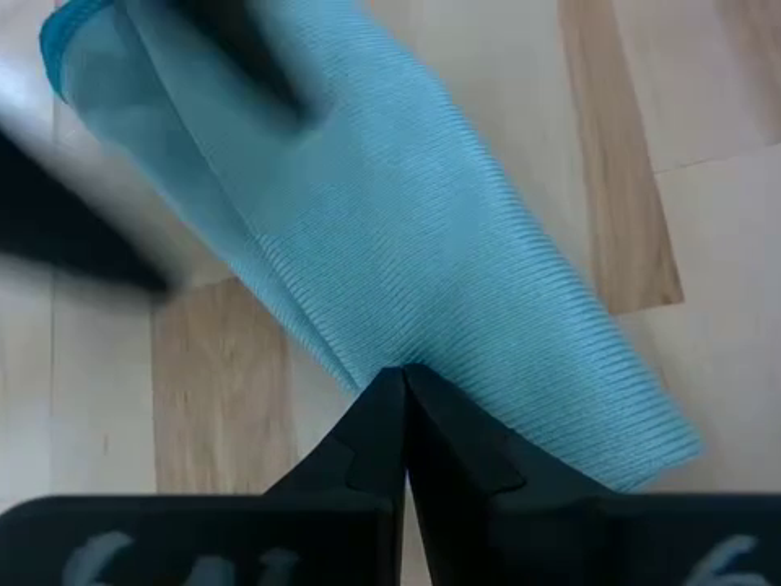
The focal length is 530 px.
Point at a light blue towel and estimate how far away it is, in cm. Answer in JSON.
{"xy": [360, 214], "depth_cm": 11.8}
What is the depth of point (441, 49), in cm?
11.6
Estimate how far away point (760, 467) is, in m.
0.085
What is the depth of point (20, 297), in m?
0.166
